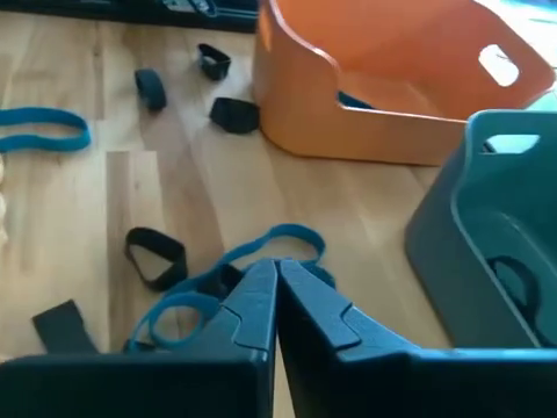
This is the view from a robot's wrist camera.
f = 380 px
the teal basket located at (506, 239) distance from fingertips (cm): 35.2
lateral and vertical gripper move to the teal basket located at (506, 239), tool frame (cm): right by 24.5 / down by 9.8
